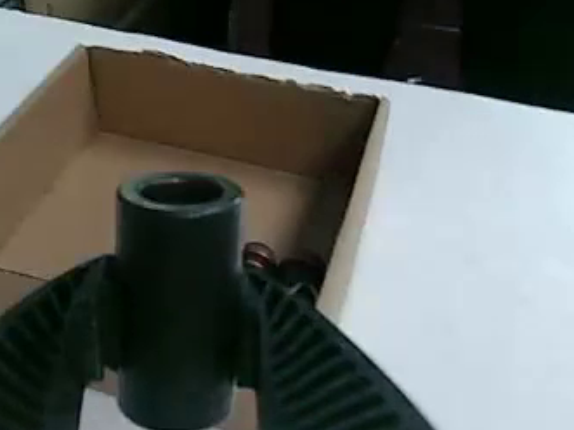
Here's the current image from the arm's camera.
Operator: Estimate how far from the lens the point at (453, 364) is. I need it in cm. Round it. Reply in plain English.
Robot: About 30 centimeters.
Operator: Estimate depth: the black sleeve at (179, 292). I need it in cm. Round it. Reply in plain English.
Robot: I'd estimate 13 centimeters.
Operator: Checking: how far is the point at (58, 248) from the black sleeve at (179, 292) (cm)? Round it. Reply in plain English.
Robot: About 24 centimeters, straight-line.
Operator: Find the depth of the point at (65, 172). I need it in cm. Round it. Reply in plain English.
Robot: 39 centimeters, roughly.
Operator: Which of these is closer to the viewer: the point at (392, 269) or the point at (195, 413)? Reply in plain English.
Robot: I'd say the point at (195, 413).
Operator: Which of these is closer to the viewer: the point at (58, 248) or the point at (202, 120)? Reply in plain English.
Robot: The point at (58, 248) is closer.
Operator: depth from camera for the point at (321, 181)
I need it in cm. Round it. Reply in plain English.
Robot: 41 centimeters or so.
